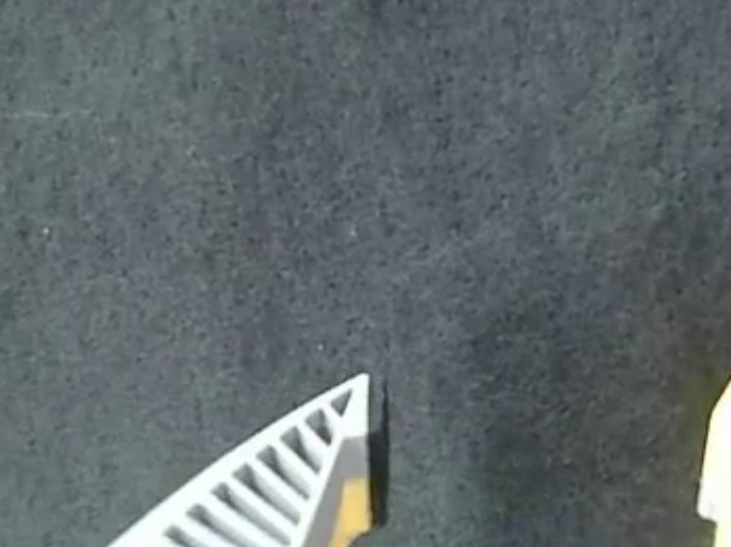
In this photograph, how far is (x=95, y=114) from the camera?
15.8 centimetres

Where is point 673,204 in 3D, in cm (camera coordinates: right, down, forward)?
(4.3, -1.0, 13.0)

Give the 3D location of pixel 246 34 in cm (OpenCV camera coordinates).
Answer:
(-1.9, -3.7, 15.0)

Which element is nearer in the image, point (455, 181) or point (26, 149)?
point (455, 181)

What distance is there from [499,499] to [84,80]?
0.09 meters

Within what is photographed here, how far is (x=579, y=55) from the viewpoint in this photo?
0.440 ft

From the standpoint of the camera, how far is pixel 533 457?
0.14m

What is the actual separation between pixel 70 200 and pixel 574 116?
83 millimetres

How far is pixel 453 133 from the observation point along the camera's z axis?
140 mm

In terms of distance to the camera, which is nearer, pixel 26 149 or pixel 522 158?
pixel 522 158

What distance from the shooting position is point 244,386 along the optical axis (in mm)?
151

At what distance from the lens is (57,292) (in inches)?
6.34

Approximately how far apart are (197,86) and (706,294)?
0.08 m

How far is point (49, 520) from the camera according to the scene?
162 mm

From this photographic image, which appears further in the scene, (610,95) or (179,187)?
(179,187)

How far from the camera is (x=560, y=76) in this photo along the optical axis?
0.14 metres

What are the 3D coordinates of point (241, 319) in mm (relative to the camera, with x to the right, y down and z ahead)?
(-19, 7, 151)

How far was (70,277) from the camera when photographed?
0.16 meters

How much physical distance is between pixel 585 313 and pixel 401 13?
52 millimetres

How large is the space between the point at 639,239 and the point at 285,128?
0.06 metres

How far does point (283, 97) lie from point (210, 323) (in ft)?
0.12
